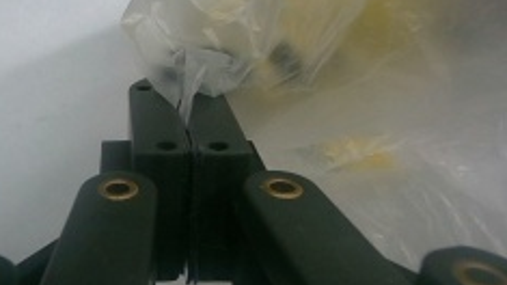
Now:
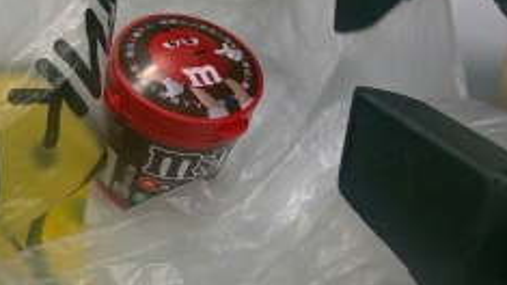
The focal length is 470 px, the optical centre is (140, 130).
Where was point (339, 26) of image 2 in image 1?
moved
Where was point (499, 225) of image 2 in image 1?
on the gripper
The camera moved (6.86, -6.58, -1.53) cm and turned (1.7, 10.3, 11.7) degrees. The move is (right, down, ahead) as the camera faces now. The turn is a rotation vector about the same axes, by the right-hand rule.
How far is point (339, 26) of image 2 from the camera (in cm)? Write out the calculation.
In image 1: it moved, so can't triangulate
Estimated depth ~ 15.6 cm
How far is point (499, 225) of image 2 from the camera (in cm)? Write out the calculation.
In image 1: it moves with the camera, so can't triangulate
Estimated depth ~ 7.0 cm
